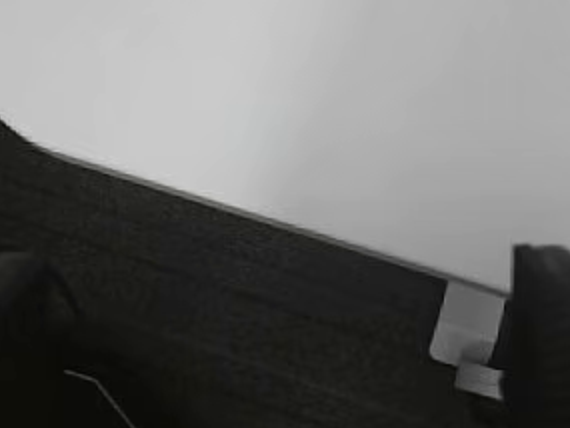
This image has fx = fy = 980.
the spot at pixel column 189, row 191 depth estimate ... 0.320 metres
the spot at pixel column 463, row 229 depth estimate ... 0.320 metres
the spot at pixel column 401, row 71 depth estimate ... 0.326 metres
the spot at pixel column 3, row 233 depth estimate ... 1.129 metres
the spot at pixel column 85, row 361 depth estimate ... 1.108 metres
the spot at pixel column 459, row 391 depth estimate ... 1.099 metres
